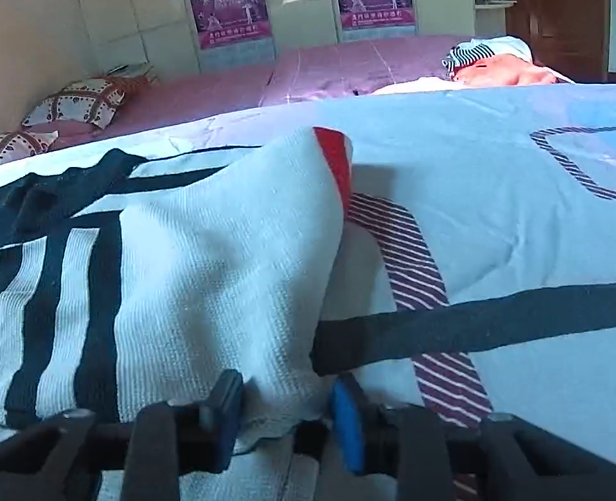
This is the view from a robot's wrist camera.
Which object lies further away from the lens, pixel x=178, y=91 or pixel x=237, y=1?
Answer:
Pixel x=237, y=1.
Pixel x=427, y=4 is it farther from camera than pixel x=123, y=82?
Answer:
Yes.
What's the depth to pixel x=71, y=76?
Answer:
2.01 meters.
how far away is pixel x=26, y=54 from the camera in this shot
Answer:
1.64 meters.
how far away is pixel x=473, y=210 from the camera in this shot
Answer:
0.24 meters.
